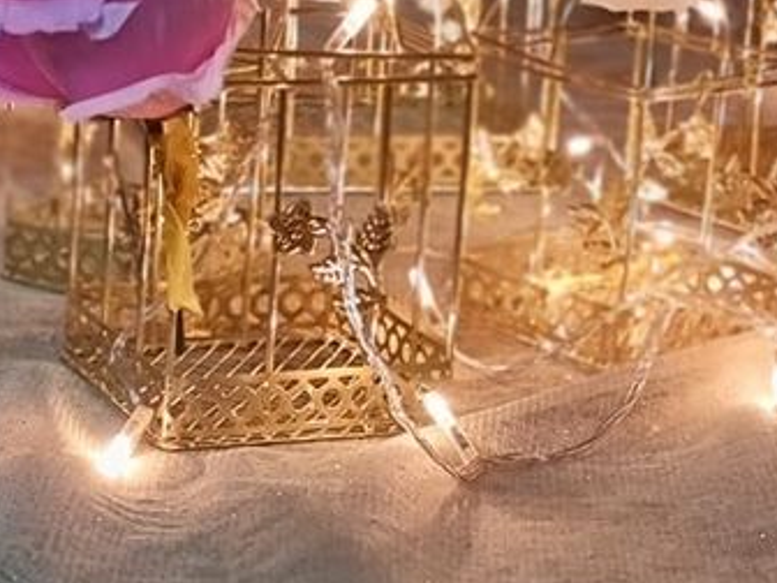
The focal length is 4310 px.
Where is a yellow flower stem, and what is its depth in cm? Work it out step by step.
Pixel: (179, 209)
Edge pixels: (176, 114), (181, 315)
Apparent size = sqrt((181 - 176)**2 + (315 - 114)**2) = 201 px
Real size ~ 5.3 cm
Depth = focal length * real size / apparent size = 4310 * 5.3 / 201 = 113.6 cm
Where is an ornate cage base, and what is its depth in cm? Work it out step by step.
Pixel: (250, 369)
Edge pixels: (65, 359), (445, 373)
Apparent size = sqrt((445 - 65)**2 + (373 - 359)**2) = 380 px
Real size ~ 10.3 cm
Depth = focal length * real size / apparent size = 4310 * 10.3 / 380 = 116.8 cm
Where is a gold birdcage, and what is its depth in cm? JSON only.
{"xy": [287, 197], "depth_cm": 127.4}
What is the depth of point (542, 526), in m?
1.112
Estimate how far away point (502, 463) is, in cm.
115.1
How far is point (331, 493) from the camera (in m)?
1.125
